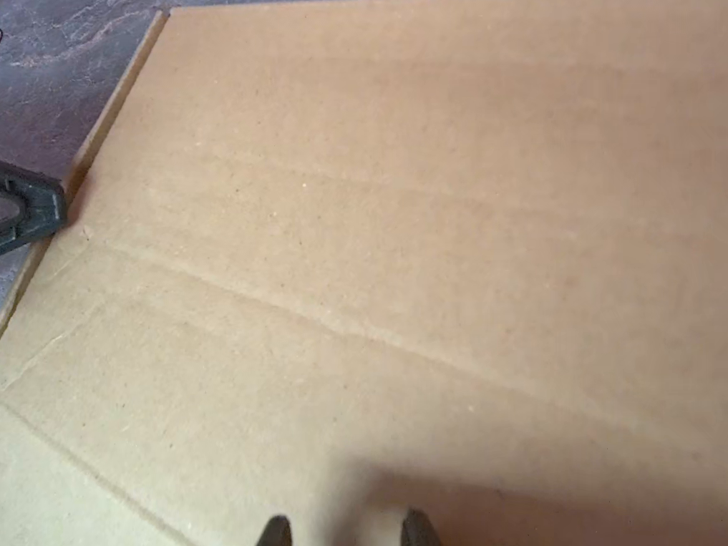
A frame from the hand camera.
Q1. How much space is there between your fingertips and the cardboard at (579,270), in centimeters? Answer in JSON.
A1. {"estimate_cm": 7.5}

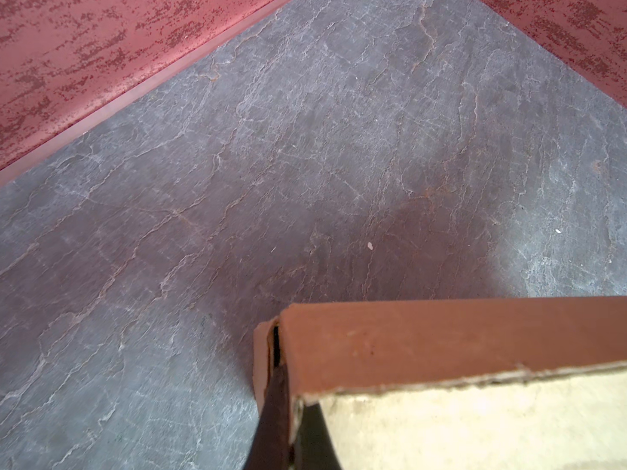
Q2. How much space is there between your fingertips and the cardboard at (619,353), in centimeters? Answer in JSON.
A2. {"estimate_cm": 11.1}

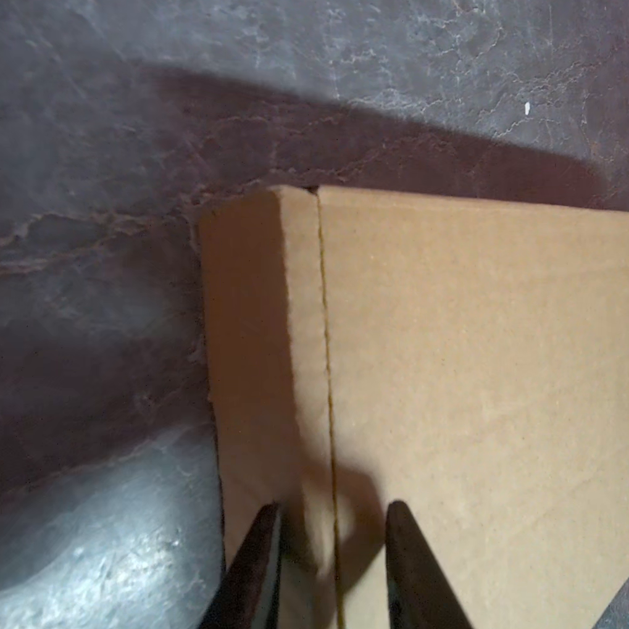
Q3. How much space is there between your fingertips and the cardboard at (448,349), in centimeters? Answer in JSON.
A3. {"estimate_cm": 5.5}

